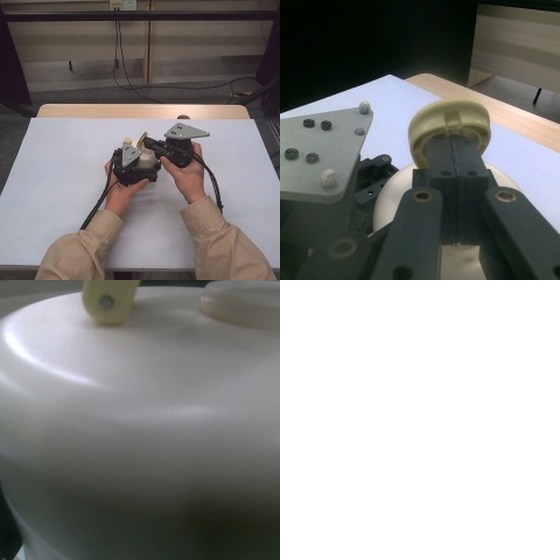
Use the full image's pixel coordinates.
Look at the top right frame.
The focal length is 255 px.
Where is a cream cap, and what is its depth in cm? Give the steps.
Location: (449, 125)
Edge pixels: (408, 139), (489, 120)
Span in pixels = sqrt((489 - 408)**2 + (139 - 120)**2) = 83 px
Actual span ~ 3.6 cm
Depth = focal length * actual span / span in pixels = 255 * 3.6 / 83 = 11.1 cm
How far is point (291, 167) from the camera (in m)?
0.083
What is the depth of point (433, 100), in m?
0.450
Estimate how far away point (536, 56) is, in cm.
135.6
